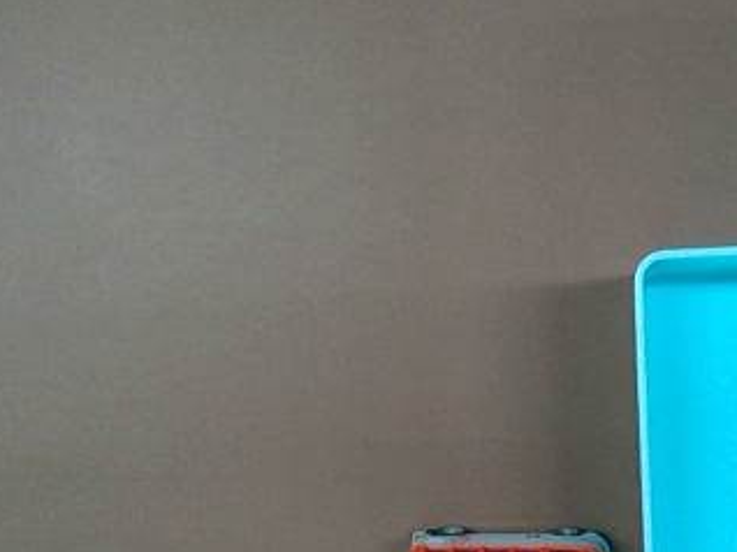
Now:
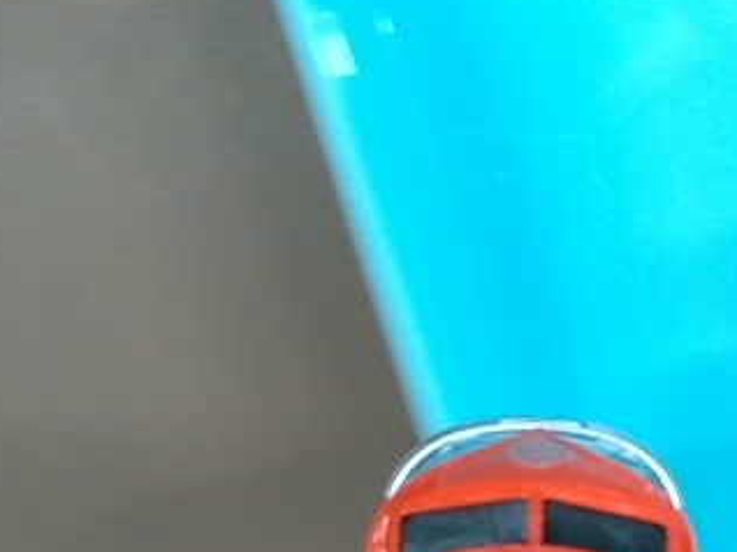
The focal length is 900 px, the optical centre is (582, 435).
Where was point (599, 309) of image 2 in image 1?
[715, 483]
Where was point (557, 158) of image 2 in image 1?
[712, 402]
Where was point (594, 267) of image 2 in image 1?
[718, 461]
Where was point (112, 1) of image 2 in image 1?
[514, 283]
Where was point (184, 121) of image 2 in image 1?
[530, 345]
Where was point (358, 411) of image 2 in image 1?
[574, 508]
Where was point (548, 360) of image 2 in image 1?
[682, 503]
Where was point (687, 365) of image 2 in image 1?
out of view
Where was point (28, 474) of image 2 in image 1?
[392, 501]
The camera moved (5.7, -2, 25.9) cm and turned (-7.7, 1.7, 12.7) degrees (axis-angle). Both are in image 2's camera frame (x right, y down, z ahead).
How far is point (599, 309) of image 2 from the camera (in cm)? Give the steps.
Match in image 1: (715, 483)
Lens distortion: small
Without the rotation = (715, 483) rotated by (7.7, -1.7, -12.7) degrees = (682, 335)
Shift in x = 682 − 599 = 83 px
Pixels from centre = 682 − 582 = 100 px
Depth = (focal length × move right − pixels from centre × move ahead) / shift = (900 × 5.7 − 100 × 25.9) / 83 = (5130 − 2590) / 83 = 2540 / 83 = 30.6 cm
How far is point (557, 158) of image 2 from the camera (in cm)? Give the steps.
Match in image 1: (712, 402)
Lens distortion: small
Without the rotation = (712, 402) rotated by (7.7, -1.7, -12.7) degrees = (663, 256)
Shift in x = 663 − 557 = 106 px
Pixels from centre = 663 − 582 = 81 px
Depth = (focal length × move right − pixels from centre × move ahead) / shift = (900 × 5.7 − 81 × 25.9) / 106 = (5130 − 2097.9) / 106 = 3032.1 / 106 = 28.6 cm
